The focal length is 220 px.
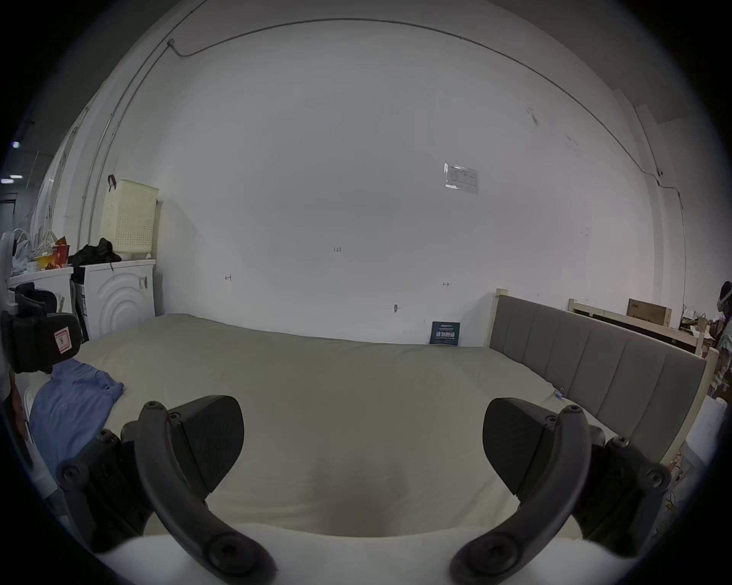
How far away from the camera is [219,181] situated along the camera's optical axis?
101.9 cm

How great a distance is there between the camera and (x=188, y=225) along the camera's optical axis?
1.040m

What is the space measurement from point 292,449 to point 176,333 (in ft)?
2.899

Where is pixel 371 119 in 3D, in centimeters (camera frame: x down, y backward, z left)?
(-101.7, -100.8, -3.4)

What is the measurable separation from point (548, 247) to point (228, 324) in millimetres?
2160

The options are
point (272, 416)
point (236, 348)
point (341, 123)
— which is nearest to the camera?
point (272, 416)

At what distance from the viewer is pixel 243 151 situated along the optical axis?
100.1cm

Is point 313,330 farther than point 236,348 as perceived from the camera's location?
Yes

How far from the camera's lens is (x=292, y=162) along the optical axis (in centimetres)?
102.9

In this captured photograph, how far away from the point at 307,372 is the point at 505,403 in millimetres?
725

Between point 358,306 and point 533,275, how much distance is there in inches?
45.82

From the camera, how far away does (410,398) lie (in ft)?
1.973

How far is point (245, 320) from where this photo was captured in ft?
3.682

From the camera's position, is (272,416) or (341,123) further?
(341,123)

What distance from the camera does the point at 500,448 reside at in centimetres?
6.6

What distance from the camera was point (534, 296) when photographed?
3.858ft

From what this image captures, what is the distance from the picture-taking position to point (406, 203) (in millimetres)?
1082

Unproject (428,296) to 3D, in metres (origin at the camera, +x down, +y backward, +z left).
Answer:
(0.021, -1.146, -0.338)

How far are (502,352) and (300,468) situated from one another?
1.043 metres

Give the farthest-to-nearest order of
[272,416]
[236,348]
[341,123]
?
[341,123] > [236,348] > [272,416]

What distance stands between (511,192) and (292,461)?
64.50 inches

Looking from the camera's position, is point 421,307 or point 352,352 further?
point 421,307

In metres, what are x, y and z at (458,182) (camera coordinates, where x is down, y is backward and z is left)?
(-0.640, -1.074, -0.533)
